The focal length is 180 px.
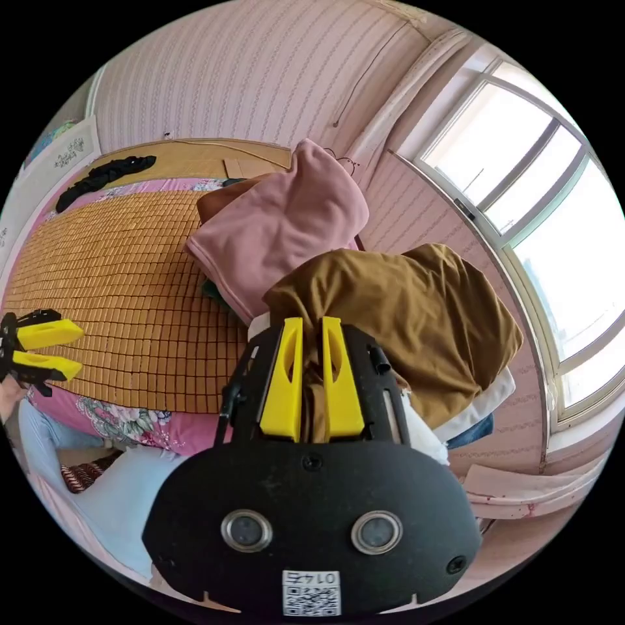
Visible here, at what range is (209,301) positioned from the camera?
0.361 m

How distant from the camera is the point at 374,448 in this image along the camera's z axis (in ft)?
0.151

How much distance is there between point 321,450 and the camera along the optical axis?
4.7cm

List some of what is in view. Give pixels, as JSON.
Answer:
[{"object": "dark yellow long sleeve", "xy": [403, 312]}]
